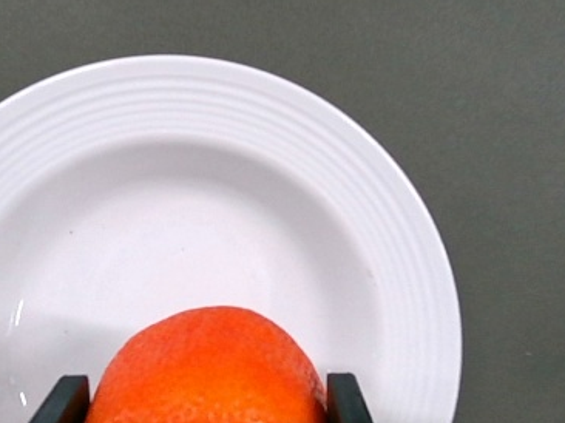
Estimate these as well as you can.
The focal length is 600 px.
What's the depth of the surface at <94, 267> in this frame in inches? Return JSON.
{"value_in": 9.2}
what's the real distance the surface at <320, 388> to the surface at <306, 281>
(in inches) Return JSON.
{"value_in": 3.7}
From where this photo was taken, how far away is the surface at <306, 281> in inches? Return JSON.
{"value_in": 9.7}
Looking at this photo, is the surface at <198, 362> or the surface at <56, 314> farther from where the picture was taken? Return JSON.
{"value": "surface at <56, 314>"}
What's the distance from my viewpoint to the surface at <349, 113> in inches? Return JSON.
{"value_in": 10.2}
Determine whether the surface at <226, 13> or the surface at <320, 388> is closer to the camera. Return JSON.
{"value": "surface at <320, 388>"}
